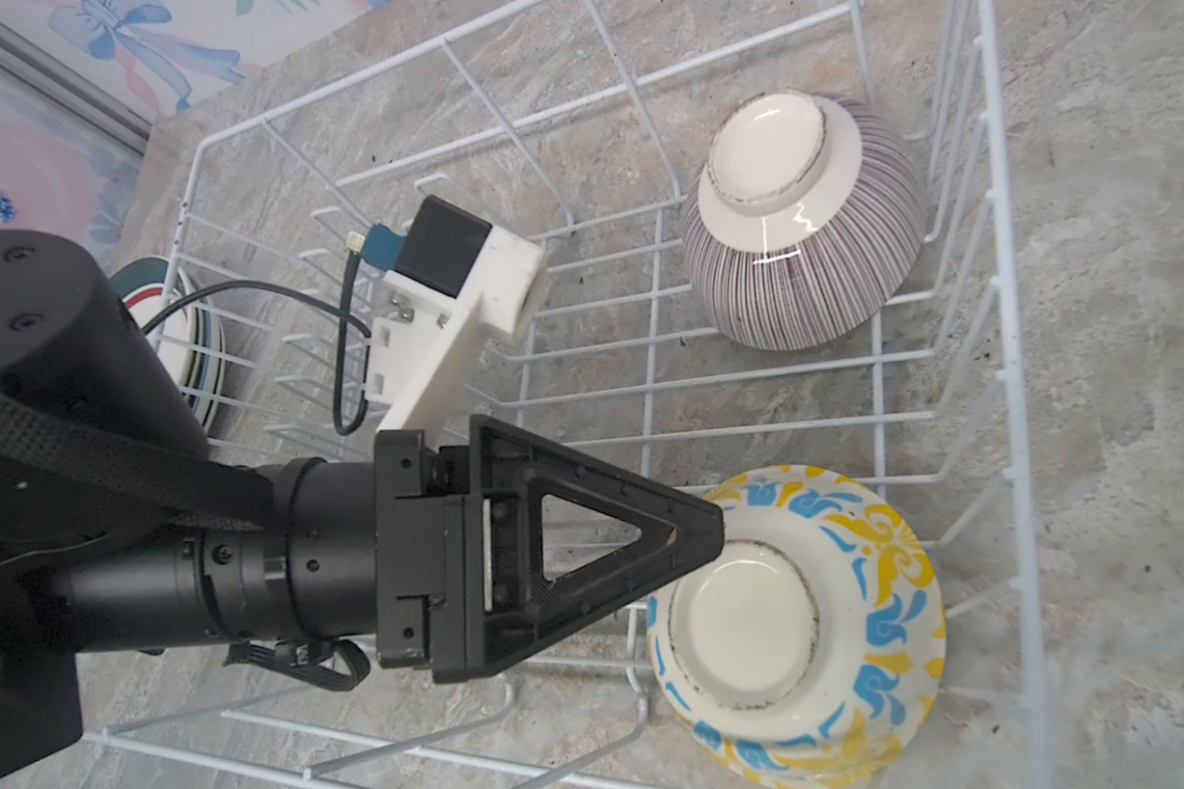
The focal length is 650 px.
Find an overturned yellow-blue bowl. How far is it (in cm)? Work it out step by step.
Location: (797, 630)
Edge pixels: (728, 766), (878, 496)
Size in the image = √((878 − 728)² + (766 − 496)²) = 309 px
Real size ≈ 10.3 cm
Distance = focal length × real size ÷ size in the image = 650 × 10.3 ÷ 309 = 21.7 cm
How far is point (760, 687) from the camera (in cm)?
21.5
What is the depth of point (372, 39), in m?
0.58
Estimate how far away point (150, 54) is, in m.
0.66
